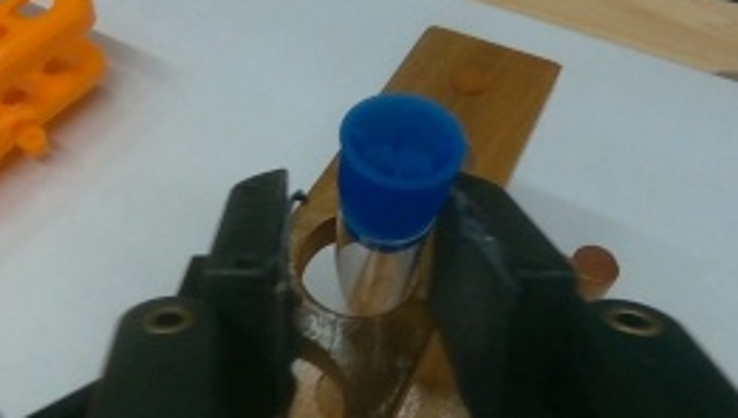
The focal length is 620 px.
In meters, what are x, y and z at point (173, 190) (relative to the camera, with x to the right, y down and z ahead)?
(-0.076, -0.007, 0.233)

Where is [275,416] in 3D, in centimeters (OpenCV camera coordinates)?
(-1.2, 2.7, 7.9)

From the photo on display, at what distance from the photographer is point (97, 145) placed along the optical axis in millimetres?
247

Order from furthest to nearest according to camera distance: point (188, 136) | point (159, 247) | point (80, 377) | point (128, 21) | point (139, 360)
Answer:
point (128, 21)
point (188, 136)
point (159, 247)
point (80, 377)
point (139, 360)

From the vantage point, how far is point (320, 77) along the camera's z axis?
277 mm

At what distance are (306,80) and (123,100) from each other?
0.083 meters

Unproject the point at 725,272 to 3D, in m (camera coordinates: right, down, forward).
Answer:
(0.120, 0.021, 0.222)

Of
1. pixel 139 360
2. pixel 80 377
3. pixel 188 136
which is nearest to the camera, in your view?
pixel 139 360

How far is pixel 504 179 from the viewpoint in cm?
12.9

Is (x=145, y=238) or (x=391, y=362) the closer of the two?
(x=391, y=362)

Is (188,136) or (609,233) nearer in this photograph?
(609,233)

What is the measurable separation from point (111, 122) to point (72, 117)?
0.063ft

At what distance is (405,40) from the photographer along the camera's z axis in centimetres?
29.5

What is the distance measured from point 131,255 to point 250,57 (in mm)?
116

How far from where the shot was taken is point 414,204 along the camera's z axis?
6.9cm

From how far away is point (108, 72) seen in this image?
0.902 feet

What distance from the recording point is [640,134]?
26.2 centimetres

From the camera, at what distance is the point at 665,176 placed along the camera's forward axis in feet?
0.814

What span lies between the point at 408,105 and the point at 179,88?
0.734 feet

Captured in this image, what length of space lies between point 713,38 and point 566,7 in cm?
7.4

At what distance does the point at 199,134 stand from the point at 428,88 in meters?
0.136

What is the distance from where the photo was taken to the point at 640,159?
253mm

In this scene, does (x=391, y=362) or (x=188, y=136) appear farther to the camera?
(x=188, y=136)
